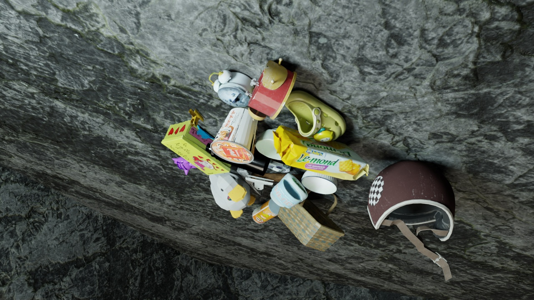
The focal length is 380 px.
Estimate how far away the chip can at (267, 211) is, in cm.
167.6
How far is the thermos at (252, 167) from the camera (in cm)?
120.8
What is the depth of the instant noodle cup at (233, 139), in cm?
106.9
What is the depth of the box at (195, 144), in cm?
128.0
